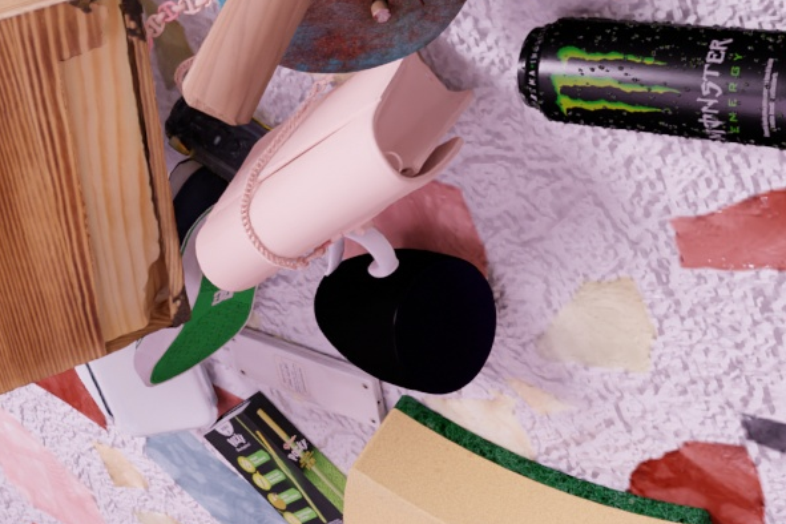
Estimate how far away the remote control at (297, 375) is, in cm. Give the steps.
Edge pixels: (227, 346), (386, 406)
Actual size across the view ≈ 12.9 cm
Size in the image = √((386 - 227)² + (406 - 346)²) = 170 px
Focal length ≈ 1220 px
Depth = focal length · actual size / size in the image = 1220 · 12.9 / 170 = 92.6 cm
